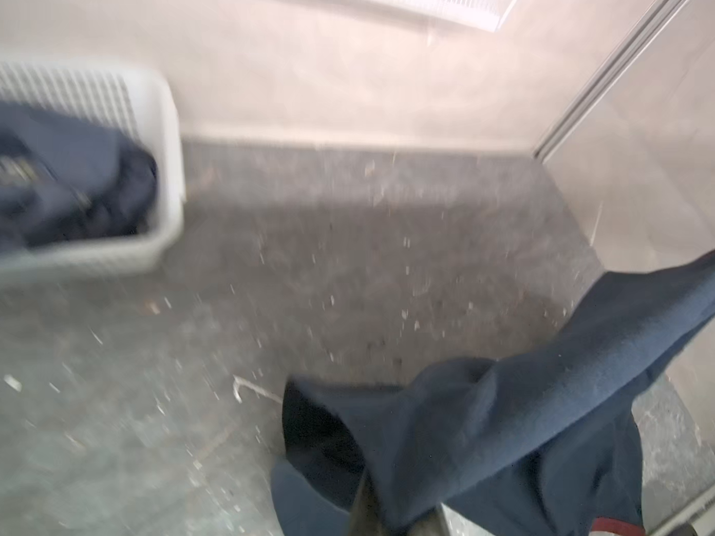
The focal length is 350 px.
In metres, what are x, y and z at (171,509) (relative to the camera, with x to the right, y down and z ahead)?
(-0.184, 0.227, 0.372)

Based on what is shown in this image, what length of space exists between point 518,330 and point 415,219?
0.268m

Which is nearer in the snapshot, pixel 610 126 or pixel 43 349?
pixel 43 349

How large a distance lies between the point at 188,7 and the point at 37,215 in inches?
11.59

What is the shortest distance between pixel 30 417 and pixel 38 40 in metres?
0.412

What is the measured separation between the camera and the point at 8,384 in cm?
40.0

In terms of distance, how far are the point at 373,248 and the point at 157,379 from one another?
0.344 metres

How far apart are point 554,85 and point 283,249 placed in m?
0.659

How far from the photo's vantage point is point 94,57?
0.495 meters

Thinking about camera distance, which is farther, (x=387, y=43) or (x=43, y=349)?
(x=387, y=43)

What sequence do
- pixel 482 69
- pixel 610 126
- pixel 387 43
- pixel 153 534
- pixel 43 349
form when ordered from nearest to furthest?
pixel 153 534, pixel 43 349, pixel 387 43, pixel 482 69, pixel 610 126

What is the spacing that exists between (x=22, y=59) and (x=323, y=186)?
0.402 metres

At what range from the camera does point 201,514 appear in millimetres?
375

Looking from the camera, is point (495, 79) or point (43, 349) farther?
point (495, 79)

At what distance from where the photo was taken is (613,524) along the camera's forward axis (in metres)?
0.444

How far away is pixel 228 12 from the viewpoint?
0.484m

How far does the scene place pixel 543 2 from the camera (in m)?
0.556

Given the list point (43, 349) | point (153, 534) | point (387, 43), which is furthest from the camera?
point (387, 43)

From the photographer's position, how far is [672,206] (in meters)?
0.615

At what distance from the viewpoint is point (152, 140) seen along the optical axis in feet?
1.832

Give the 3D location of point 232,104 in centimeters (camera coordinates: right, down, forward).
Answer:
(-19.7, -24.6, 58.6)

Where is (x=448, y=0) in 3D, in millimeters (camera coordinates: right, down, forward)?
(132, -359, 483)

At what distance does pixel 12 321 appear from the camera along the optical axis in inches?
16.98
